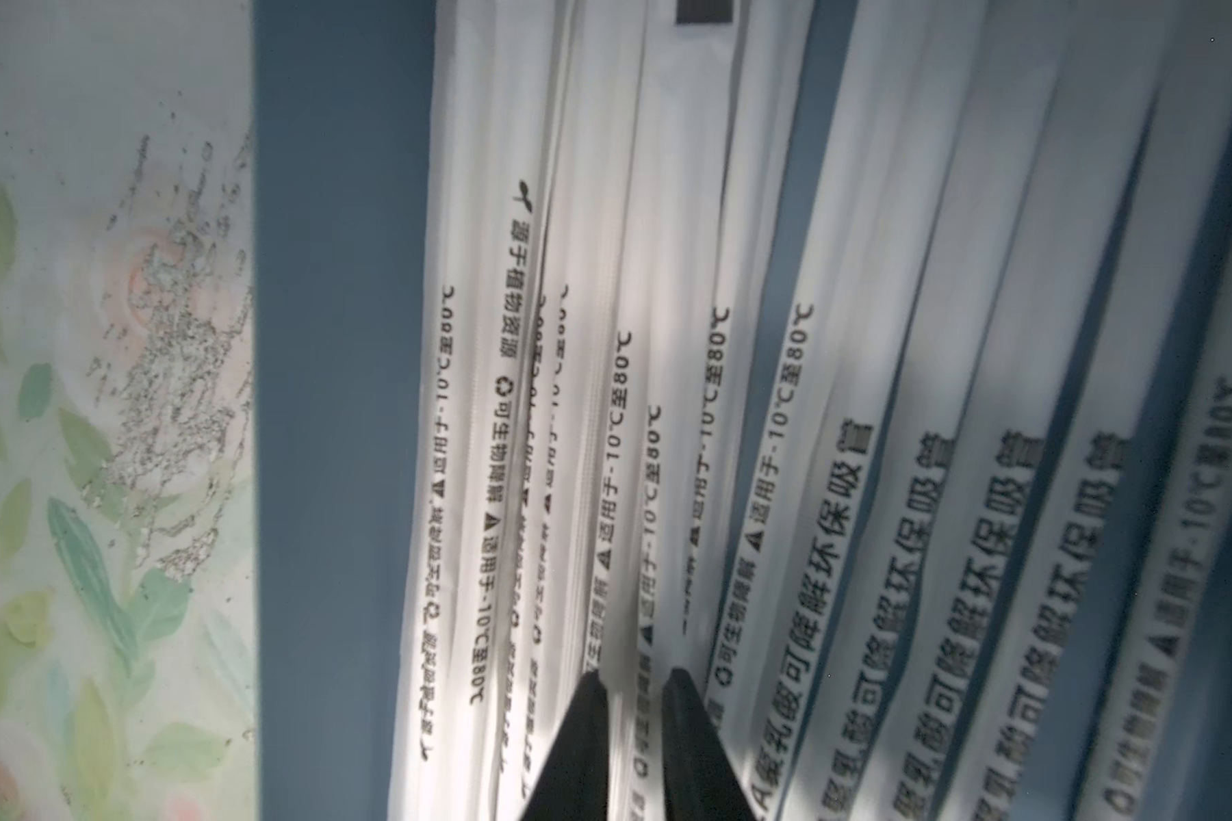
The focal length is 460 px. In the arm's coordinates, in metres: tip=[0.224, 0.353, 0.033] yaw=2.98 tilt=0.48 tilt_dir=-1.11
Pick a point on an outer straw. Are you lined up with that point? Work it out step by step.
Outer straw: at (1111, 70)
Spot straight below the gripper: (622, 680)
Offset right in the picture: about 0.076 m
Offset up in the picture: about 0.105 m
Picture right, in the arm's axes = (cos(yaw), sin(yaw)) = (cos(2.98), sin(2.98)) = (-0.987, 0.161)
Picture up, in the arm's axes = (-sin(yaw), cos(yaw)) = (-0.161, -0.987)
Move = offset right * picture right + offset up * picture up = 0.076 * (-0.987, 0.161) + 0.105 * (-0.161, -0.987) = (-0.092, -0.091) m
New position = tip + move = (0.224, 0.353) + (-0.092, -0.091) = (0.132, 0.262) m
Length of the move = sqrt((-0.092)^2 + (-0.091)^2) = 0.129 m
Lined up (within 0.02 m)? 0.129 >= 0.02, so no
